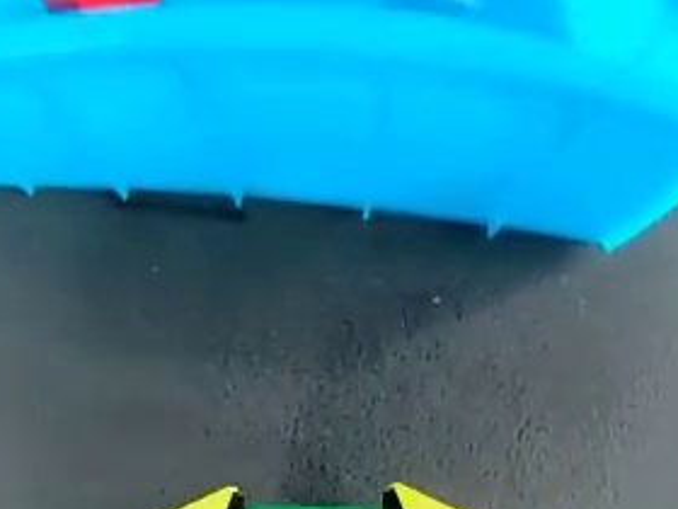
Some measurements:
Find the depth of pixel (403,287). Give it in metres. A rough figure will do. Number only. 0.13
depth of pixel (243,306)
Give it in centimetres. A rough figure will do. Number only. 13
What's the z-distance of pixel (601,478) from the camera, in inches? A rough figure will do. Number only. 5
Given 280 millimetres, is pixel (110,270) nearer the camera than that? yes
